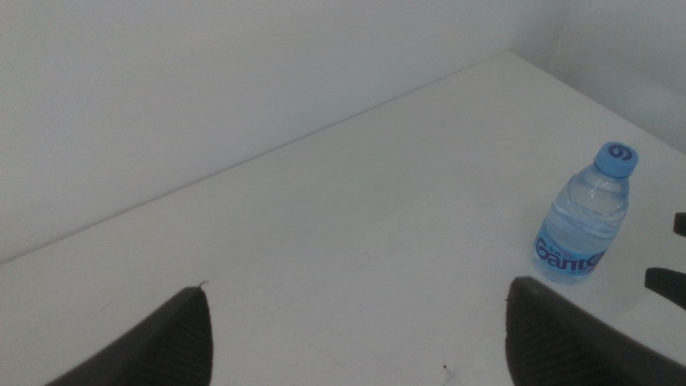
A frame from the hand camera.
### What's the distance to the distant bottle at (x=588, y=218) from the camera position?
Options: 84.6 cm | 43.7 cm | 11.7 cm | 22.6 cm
43.7 cm

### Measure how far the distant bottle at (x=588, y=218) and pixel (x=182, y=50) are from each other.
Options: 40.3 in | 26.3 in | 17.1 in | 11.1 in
17.1 in

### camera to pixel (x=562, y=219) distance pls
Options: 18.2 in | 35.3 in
18.2 in

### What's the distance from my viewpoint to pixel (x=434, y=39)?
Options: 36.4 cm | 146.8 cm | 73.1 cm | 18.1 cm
73.1 cm

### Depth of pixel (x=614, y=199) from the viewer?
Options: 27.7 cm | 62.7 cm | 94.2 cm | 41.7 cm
41.7 cm

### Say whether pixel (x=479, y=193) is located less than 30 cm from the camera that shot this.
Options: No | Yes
No

